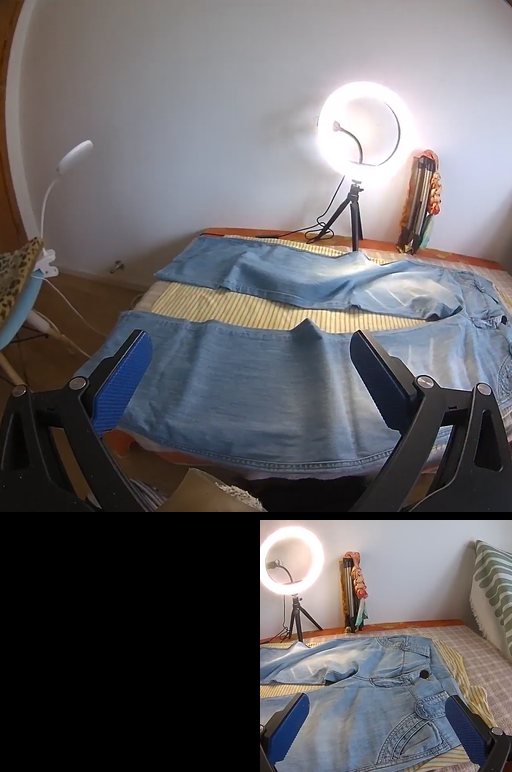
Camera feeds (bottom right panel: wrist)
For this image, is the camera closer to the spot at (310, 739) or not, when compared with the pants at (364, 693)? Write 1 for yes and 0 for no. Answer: 1
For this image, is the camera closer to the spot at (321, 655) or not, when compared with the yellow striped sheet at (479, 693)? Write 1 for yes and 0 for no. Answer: 0
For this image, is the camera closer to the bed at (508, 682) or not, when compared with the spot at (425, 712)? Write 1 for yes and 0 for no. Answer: 0
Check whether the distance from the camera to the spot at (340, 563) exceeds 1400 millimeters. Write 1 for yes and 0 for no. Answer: 0
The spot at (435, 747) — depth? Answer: 240 millimeters
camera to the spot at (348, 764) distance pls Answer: 224 millimeters
